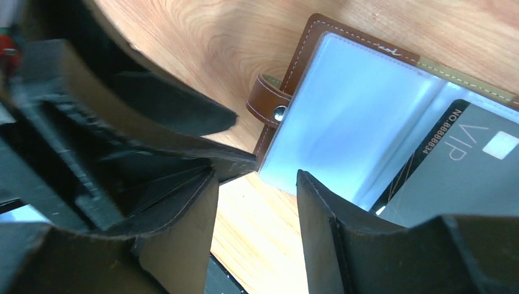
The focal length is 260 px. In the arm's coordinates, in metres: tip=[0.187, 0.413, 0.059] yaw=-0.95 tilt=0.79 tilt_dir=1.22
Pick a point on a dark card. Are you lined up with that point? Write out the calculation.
Dark card: pixel (453, 177)
Going straight down, the gripper lands at: (255, 171)
Error right in the image ≈ 0.099 m
Error up in the image ≈ 0.006 m (as if seen from straight overhead; perspective puts the point's pixel below the landing spot)
Image right, in the arm's axes = (cos(yaw), sin(yaw)) = (cos(-0.95), sin(-0.95)) = (0.582, -0.813)
Image up, in the arm's axes = (-sin(yaw), cos(yaw)) = (0.813, 0.582)
Move = error right × image right + error up × image up = 0.099 × (0.582, -0.813) + 0.006 × (0.813, 0.582) = (0.062, -0.077) m
Goal = tip + move = (0.187, 0.413) + (0.062, -0.077) = (0.249, 0.336) m
Length of the move = √(0.062² + (-0.077)²) = 0.099 m
Lined up (within 0.02 m)? 0.099 ≥ 0.02, so no
